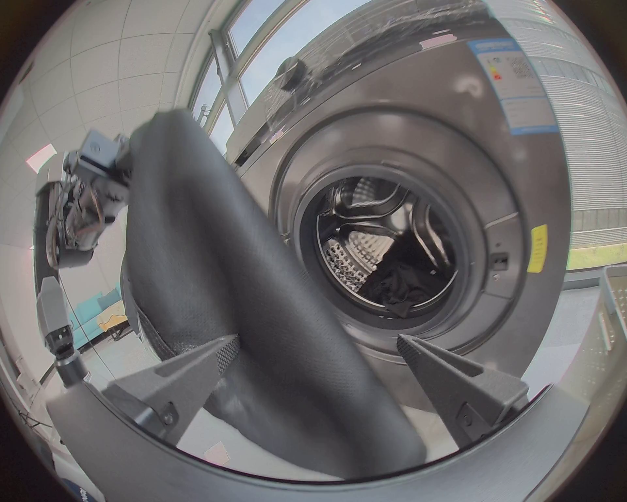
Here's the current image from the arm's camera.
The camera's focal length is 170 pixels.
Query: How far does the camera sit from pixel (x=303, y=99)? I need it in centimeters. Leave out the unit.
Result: 19
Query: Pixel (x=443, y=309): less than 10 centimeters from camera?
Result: no
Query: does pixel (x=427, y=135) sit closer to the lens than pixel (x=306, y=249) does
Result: yes
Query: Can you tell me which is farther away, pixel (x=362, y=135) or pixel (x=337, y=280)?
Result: pixel (x=337, y=280)
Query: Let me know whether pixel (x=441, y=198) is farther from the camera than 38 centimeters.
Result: no
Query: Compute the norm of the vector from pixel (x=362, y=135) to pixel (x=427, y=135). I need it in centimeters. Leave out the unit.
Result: 8
